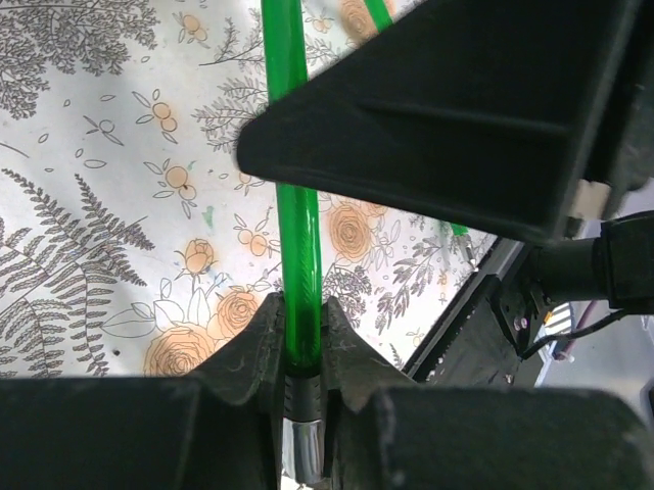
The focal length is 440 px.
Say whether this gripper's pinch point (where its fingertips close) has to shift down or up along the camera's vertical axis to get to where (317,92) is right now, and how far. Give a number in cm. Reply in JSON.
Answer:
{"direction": "up", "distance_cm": 5.8}

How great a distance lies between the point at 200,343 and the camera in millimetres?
228

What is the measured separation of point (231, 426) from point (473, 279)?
392 millimetres

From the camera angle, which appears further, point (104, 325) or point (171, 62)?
point (171, 62)

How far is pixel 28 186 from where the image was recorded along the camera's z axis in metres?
0.19

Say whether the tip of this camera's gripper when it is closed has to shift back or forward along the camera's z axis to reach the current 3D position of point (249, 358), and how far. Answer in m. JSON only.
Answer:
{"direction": "back", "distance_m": 0.060}

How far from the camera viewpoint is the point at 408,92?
0.10 metres

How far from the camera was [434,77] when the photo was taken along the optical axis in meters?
0.10

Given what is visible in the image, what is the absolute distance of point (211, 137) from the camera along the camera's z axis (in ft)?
0.82

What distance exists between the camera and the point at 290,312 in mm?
126

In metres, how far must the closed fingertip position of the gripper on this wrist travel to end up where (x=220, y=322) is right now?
0.10

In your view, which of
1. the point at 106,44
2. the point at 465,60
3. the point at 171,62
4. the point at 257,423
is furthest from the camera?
the point at 171,62

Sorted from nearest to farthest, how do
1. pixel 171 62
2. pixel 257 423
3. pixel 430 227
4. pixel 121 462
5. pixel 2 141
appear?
pixel 121 462, pixel 257 423, pixel 2 141, pixel 171 62, pixel 430 227

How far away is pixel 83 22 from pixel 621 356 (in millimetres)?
722

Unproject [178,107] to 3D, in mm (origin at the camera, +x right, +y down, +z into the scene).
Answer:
(-82, -76, 239)

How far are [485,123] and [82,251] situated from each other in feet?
0.59

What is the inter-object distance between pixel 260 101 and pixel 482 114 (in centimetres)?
20.2

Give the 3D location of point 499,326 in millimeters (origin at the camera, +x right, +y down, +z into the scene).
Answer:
(161, 77, 419)

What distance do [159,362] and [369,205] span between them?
0.607ft

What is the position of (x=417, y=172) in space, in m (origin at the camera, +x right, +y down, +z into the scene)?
(0.022, -0.018, 0.107)

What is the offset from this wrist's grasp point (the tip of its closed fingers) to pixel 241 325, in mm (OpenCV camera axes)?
(-40, 25, 97)

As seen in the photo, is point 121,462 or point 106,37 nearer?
point 121,462

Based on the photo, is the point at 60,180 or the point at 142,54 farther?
the point at 142,54

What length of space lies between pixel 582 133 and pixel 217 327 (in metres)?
0.20

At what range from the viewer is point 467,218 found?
10.3cm

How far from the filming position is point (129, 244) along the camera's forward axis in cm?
21.1

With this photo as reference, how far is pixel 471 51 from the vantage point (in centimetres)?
10.0
